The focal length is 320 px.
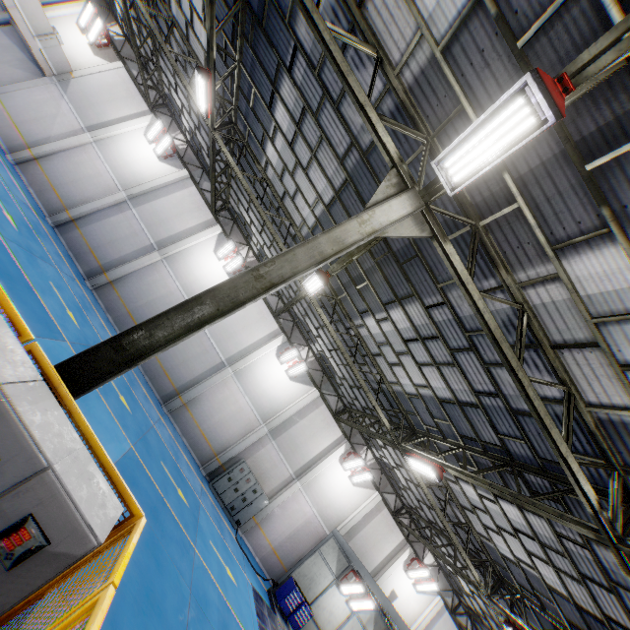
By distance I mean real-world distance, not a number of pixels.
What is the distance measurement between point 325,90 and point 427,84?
314cm

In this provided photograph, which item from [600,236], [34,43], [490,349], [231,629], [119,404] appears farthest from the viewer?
[34,43]

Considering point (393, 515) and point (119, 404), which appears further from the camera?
point (393, 515)

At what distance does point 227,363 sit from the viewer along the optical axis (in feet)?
62.1

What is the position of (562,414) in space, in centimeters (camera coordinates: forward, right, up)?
(634, 498, -201)

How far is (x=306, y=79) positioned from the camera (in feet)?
27.5

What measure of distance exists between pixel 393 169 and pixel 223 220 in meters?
16.4

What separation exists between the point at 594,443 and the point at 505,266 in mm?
4099

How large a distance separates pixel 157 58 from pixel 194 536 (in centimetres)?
2291

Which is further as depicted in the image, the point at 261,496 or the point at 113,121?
the point at 113,121

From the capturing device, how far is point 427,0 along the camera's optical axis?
5.11 meters

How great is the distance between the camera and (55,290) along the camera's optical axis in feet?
39.2

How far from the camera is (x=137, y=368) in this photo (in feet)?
56.1

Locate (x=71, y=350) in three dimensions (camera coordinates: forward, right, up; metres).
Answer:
(10.13, -7.84, -1.16)

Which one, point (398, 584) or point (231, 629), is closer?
point (231, 629)

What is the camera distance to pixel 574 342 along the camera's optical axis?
19.5 ft

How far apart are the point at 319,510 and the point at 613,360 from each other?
18427 mm

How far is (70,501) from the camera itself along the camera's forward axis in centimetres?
229

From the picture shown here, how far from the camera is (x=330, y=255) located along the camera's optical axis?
5.00m

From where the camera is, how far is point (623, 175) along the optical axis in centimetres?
423

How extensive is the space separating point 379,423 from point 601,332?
11.8 meters

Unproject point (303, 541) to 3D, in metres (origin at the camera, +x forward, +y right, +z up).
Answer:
(18.72, -0.67, -13.48)

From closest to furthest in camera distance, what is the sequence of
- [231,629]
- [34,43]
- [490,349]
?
1. [490,349]
2. [231,629]
3. [34,43]
